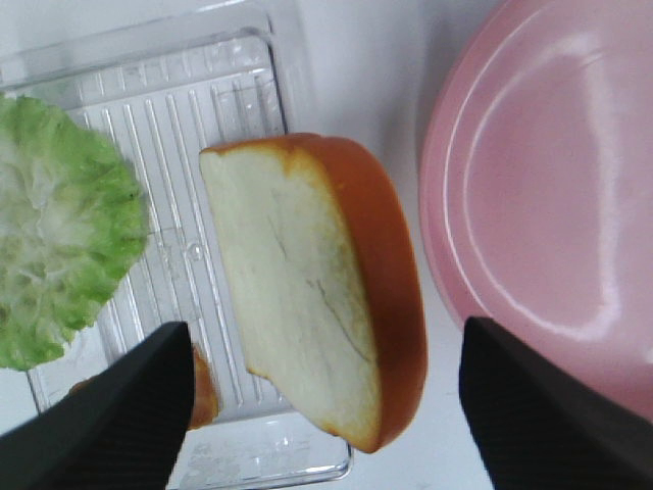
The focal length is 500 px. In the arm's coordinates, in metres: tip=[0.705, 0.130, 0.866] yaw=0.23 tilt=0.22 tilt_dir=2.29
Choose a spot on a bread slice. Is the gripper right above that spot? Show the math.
Bread slice: pixel (313, 240)
Going straight down, the gripper lands at: (330, 321)
Gap right in the picture ≈ -0.005 m
Gap up in the picture ≈ 0.023 m
Picture right, in the arm's axes = (cos(yaw), sin(yaw)) = (cos(0.23), sin(0.23)) = (0.974, 0.228)
Picture up, in the arm's axes = (-sin(yaw), cos(yaw)) = (-0.228, 0.974)
Move = gap right × picture right + gap up × picture up = -0.005 × (0.974, 0.228) + 0.023 × (-0.228, 0.974) = (-0.010, 0.021) m
Goal = tip + move = (0.705, 0.130) + (-0.010, 0.021) = (0.695, 0.151) m
Distance to move = √((-0.010)² + 0.021²) = 0.023 m
Lined up (within 0.02 m)? 0.023 ≥ 0.02, so no
